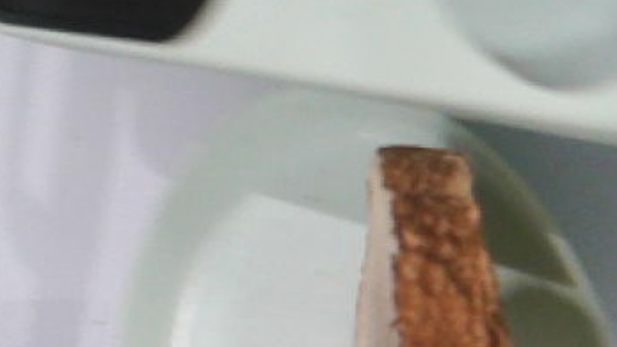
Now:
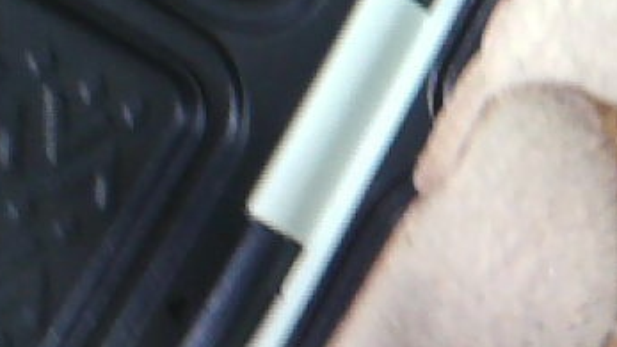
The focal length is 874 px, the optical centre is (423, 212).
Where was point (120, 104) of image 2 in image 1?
out of view
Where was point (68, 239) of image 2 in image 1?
out of view
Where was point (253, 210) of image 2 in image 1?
out of view
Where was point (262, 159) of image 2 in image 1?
out of view
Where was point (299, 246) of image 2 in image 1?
out of view
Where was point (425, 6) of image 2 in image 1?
out of view
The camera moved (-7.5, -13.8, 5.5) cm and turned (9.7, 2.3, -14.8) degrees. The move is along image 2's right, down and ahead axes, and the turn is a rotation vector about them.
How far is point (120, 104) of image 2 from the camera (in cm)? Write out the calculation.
Match in image 1: out of view, so can't triangulate
Depth by eye: about 21.3 cm
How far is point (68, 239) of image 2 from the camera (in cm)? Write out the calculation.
Match in image 1: out of view, so can't triangulate
Depth by eye: about 21.2 cm
